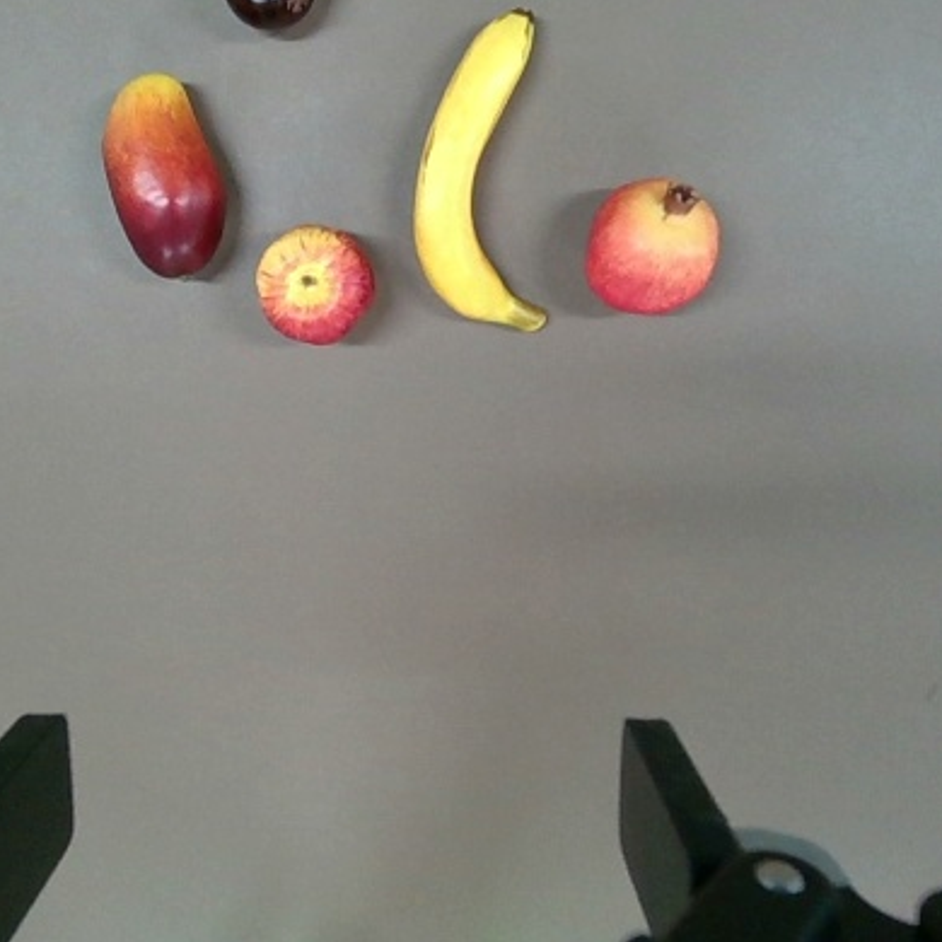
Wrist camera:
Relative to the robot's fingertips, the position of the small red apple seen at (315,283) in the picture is higher.
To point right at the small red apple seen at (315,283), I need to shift 4.2 cm left and 10.4 cm up.
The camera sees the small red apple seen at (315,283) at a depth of 54.8 cm.
